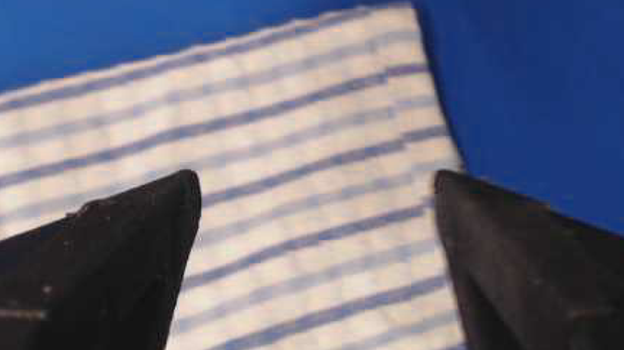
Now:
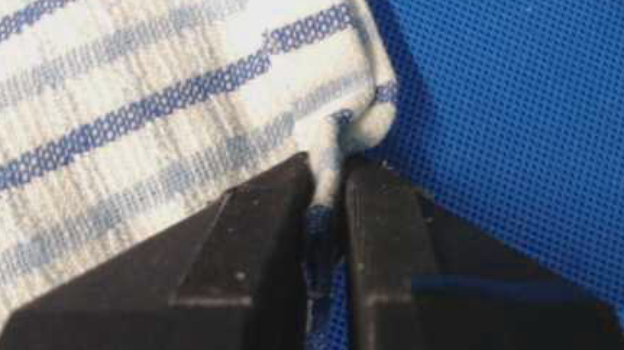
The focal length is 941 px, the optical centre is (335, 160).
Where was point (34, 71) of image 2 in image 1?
[310, 196]
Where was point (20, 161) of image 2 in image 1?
[300, 237]
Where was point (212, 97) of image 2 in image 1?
[393, 223]
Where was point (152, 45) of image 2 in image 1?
[368, 194]
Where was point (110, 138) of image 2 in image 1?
[343, 234]
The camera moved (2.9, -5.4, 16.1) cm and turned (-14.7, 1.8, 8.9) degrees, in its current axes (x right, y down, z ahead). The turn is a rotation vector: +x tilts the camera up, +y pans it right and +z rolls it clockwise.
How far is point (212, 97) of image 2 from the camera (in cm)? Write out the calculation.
In image 1: (393, 223)
Lens distortion: small
Without the rotation = (393, 223) rotated by (14.7, -1.8, -8.9) degrees = (354, -27)
Parallax in x = 354 - 212 = 142 px
Pixels from centre = 354 - 335 = 19 px
Depth = (focal length * move right - pixels from centre * move ahead) / parallax = (941 * 2.9 - 19 * 16.1) / 142 = (2728.9 - 305.9) / 142 = 2423 / 142 = 17.1 cm
